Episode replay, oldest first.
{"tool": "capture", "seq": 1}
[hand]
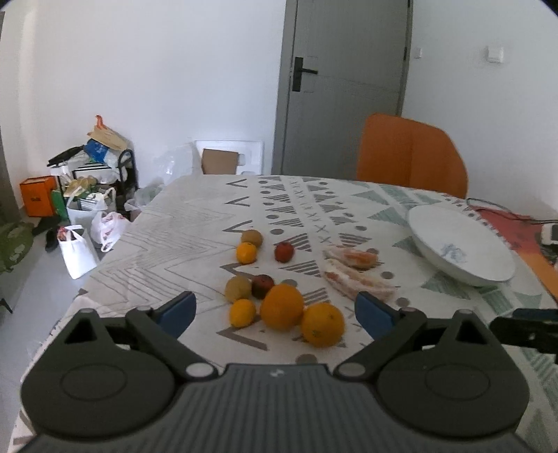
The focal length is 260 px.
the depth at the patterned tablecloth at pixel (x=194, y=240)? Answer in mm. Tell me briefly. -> Around 333 millimetres.
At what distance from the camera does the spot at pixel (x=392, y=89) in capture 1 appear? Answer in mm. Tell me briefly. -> Depth: 1500 millimetres.
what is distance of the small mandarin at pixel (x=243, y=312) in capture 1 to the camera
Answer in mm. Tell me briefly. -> 223 millimetres.
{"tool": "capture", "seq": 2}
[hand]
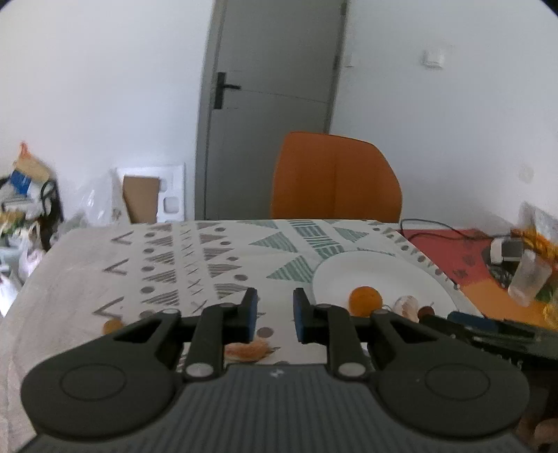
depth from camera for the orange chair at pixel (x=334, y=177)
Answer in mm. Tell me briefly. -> 824 millimetres or so.
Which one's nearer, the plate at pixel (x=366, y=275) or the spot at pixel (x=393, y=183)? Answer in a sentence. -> The plate at pixel (x=366, y=275) is closer.
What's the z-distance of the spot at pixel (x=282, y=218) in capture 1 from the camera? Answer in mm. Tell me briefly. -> Approximately 396 millimetres.
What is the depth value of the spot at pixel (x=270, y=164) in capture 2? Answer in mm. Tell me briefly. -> Roughly 1715 millimetres.
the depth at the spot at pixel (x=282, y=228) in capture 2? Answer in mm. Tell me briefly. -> 497 millimetres.
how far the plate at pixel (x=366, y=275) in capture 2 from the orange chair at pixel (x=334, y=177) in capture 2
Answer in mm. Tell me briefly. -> Best guess: 524 millimetres.
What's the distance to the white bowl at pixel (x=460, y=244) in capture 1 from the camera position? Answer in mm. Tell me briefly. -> 368 millimetres from the camera.
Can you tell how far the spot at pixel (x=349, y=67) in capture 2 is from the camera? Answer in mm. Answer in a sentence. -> That's 1403 millimetres.
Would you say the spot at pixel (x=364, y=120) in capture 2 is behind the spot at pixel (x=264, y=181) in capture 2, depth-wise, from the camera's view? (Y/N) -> N
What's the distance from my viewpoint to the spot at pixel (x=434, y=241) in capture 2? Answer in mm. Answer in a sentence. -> I'd estimate 565 millimetres.
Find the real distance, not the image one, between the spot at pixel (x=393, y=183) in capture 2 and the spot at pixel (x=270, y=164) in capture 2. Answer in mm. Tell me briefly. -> roughly 1039 millimetres
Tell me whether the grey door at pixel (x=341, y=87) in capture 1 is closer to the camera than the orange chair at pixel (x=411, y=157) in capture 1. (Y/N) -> N
